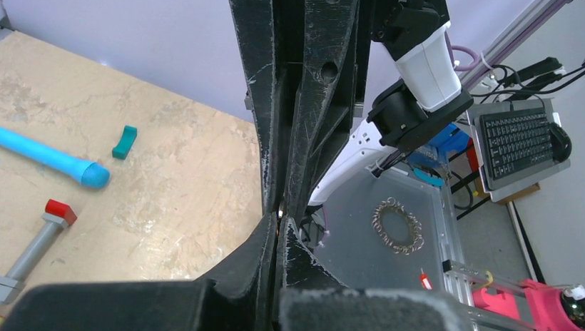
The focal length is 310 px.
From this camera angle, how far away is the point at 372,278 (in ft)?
2.382

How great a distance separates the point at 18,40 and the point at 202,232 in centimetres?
64.7

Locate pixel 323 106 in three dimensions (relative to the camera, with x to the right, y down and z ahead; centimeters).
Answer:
(1.5, -2.7, 14.4)

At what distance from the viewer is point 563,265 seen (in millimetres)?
2072

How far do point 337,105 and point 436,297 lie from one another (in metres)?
0.152

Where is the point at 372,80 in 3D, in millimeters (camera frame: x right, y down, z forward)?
(194, -206, 742)

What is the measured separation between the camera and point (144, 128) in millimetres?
731

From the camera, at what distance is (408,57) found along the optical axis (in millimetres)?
324

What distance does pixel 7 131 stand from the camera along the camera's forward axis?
57.9 cm

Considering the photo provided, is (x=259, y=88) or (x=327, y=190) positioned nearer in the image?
(x=259, y=88)

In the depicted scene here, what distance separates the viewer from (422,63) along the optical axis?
346 millimetres

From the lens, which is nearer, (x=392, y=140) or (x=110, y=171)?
(x=392, y=140)

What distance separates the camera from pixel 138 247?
57.9cm

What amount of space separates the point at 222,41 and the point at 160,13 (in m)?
0.146

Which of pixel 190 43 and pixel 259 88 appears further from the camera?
pixel 190 43

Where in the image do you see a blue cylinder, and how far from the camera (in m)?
[45,157], 0.576 m

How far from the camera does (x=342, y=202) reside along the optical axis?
825mm

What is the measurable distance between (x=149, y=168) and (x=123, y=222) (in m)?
0.134
